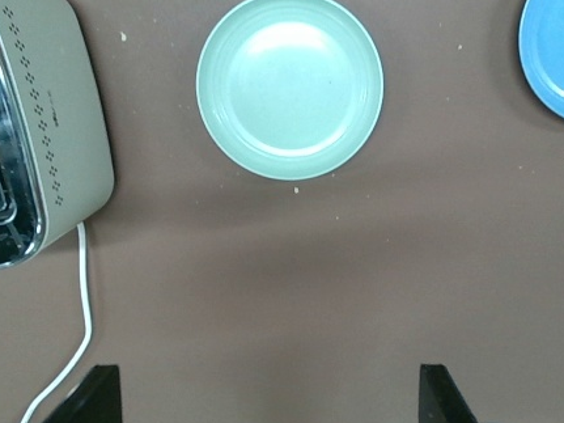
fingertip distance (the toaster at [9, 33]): 37.0 centimeters.
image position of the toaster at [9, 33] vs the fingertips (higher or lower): Higher.
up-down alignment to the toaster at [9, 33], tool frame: 16.0 centimeters up.
